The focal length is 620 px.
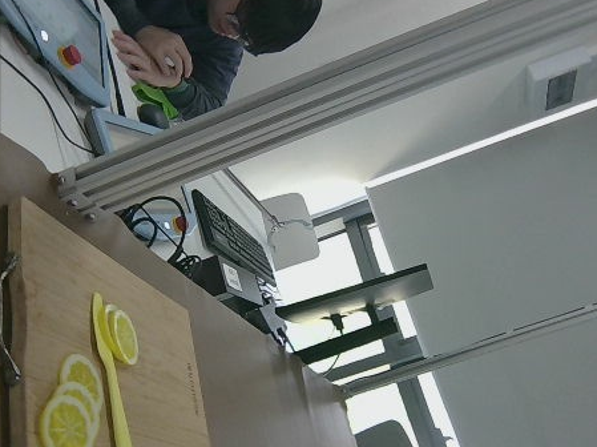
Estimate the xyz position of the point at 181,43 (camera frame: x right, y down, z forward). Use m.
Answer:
(-0.255, -0.392, 1.371)

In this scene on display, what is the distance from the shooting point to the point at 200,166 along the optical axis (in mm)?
654

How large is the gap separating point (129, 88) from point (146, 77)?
0.218 ft

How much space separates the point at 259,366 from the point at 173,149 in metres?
0.589

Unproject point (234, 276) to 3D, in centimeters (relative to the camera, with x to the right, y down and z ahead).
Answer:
(-13.4, 11.0, 129.1)

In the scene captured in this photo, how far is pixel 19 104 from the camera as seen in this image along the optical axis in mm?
860

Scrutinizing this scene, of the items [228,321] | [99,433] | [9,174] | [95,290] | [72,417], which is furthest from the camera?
[228,321]

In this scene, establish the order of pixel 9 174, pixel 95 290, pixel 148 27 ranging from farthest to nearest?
pixel 148 27 → pixel 95 290 → pixel 9 174

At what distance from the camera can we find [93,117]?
1011 mm

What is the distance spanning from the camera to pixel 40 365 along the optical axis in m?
0.506

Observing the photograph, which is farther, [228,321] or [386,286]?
[386,286]

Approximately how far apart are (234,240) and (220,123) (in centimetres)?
91.9

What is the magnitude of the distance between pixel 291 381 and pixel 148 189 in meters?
0.713

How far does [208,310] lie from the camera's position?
3.190 ft

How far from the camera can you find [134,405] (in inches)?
24.64

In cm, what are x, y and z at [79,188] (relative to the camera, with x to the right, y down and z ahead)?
(-23.1, -3.7, 65.3)

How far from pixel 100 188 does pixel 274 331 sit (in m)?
0.869

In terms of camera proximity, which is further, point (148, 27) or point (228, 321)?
point (148, 27)

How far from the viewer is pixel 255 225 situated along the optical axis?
190.0cm

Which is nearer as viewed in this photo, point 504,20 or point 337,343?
point 504,20

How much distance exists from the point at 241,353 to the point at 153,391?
37.5 centimetres

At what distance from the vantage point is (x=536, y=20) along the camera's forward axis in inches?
22.20

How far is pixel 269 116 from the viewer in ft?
2.010
